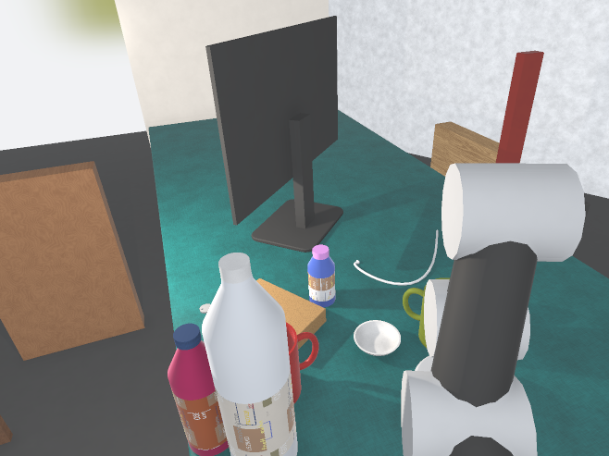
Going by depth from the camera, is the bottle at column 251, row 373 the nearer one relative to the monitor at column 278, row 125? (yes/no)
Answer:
Yes.
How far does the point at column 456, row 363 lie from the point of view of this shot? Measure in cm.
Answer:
39.3
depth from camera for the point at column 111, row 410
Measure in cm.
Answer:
172.5
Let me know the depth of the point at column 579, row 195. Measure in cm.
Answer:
36.9
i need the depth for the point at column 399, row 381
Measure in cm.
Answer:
65.6
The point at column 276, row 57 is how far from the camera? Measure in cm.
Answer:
82.3
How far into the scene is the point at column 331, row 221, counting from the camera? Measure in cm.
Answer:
106.7
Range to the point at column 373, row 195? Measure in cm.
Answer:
120.0
